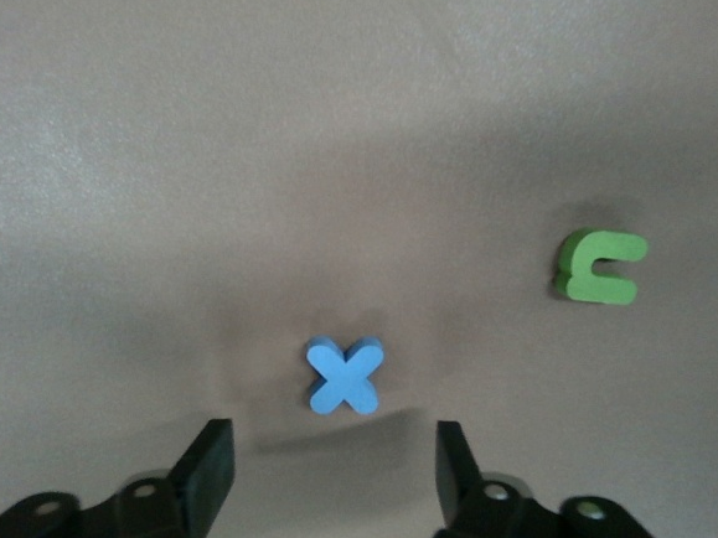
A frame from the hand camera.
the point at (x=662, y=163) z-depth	0.15 m.
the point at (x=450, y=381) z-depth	0.16 m.
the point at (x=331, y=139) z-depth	0.15 m.
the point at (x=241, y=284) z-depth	0.15 m.
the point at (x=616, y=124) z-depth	0.15 m.
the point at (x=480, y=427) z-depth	0.17 m.
